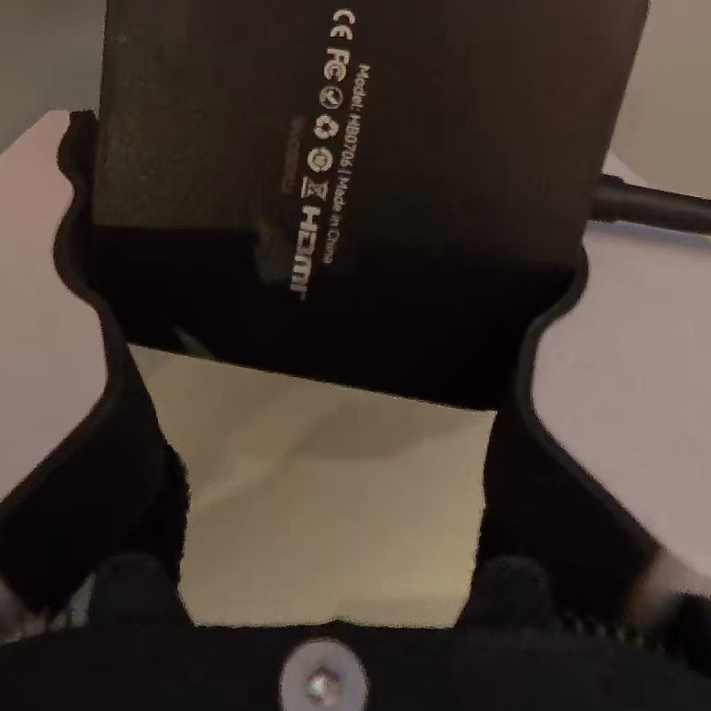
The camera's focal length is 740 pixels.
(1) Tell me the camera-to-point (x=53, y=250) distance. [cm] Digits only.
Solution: 9.0
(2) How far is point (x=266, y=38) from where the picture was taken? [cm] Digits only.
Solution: 7.7
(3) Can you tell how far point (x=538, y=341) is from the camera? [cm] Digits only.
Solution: 8.4
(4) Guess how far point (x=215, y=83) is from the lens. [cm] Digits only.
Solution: 8.0
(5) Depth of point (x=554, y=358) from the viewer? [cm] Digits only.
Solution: 8.3
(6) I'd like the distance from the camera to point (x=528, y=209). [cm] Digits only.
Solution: 8.7
